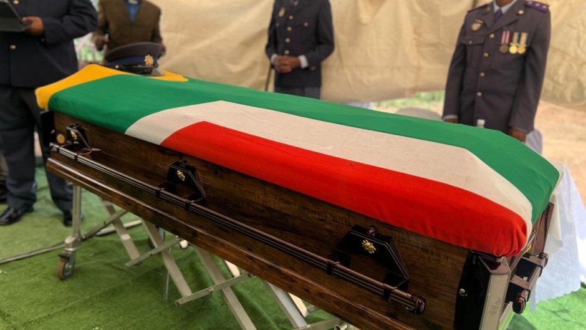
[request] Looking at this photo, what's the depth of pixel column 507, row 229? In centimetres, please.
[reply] The distance from the camera to pixel column 507, row 229 is 133.8cm.
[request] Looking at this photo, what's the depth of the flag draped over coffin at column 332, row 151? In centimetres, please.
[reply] The distance from the camera to the flag draped over coffin at column 332, row 151 is 164.2cm.
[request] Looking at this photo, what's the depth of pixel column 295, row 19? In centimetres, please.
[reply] The distance from the camera to pixel column 295, row 19 is 386.9cm.
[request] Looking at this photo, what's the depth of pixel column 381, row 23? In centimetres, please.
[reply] The distance from the camera to pixel column 381, row 23 is 374.6cm.
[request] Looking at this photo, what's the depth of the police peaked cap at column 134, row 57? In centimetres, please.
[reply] The distance from the camera to the police peaked cap at column 134, row 57 is 272.1cm.
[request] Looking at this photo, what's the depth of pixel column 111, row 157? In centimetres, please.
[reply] The distance from the camera to pixel column 111, row 157 is 228.7cm.
